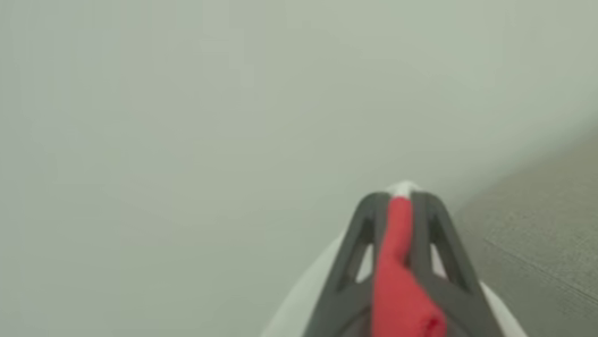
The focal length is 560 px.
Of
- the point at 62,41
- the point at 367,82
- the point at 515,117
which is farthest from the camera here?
the point at 515,117

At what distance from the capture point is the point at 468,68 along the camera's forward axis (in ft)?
2.241

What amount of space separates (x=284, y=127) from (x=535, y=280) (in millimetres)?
289

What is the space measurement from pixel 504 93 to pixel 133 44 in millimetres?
489

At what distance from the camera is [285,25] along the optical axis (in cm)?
53.6

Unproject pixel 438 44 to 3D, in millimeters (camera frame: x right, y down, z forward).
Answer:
(165, -148, 642)

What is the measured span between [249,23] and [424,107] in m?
0.258

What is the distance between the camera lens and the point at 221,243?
1.961 feet

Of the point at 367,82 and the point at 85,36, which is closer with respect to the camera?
the point at 85,36

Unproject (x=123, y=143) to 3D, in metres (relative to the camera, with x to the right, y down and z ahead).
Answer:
(-0.144, -0.022, 0.501)

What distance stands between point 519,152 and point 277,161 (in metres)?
0.409

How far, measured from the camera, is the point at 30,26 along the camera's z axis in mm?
433

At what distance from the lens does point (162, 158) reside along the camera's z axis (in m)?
0.525

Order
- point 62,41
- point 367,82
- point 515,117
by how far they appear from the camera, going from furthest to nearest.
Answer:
point 515,117 > point 367,82 > point 62,41

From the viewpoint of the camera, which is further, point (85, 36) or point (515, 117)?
point (515, 117)

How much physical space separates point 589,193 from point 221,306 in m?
0.427

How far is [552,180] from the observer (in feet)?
2.055

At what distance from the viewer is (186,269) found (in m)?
0.586

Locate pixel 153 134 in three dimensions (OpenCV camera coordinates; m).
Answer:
(-0.123, -0.031, 0.514)

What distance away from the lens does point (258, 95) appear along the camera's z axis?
55.0 cm

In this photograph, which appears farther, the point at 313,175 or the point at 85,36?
the point at 313,175

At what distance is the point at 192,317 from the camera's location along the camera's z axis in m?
0.614

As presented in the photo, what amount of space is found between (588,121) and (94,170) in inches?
29.60
